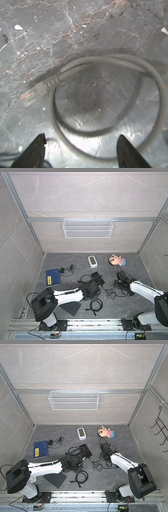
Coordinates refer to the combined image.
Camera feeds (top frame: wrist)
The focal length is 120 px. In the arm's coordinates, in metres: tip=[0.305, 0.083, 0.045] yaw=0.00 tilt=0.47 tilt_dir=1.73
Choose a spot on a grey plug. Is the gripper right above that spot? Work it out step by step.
Grey plug: pixel (37, 91)
Where the gripper would land: (82, 120)
Offset right in the picture ≈ -0.044 m
Offset up in the picture ≈ 0.034 m
Picture right, in the arm's axes = (cos(yaw), sin(yaw)) = (cos(0.00), sin(0.00)) = (1.000, 0.000)
Picture up, in the arm's axes = (-sin(yaw), cos(yaw)) = (0.000, 1.000)
Move = offset right * picture right + offset up * picture up = -0.044 * (1.000, 0.000) + 0.034 * (0.000, 1.000) = (-0.044, 0.034) m
Target = tip + move = (0.305, 0.083) + (-0.044, 0.034) = (0.261, 0.117) m
Distance to move = sqrt((-0.044)^2 + 0.034^2) = 0.056 m
Lined up (within 0.02 m)? 0.056 >= 0.02, so no
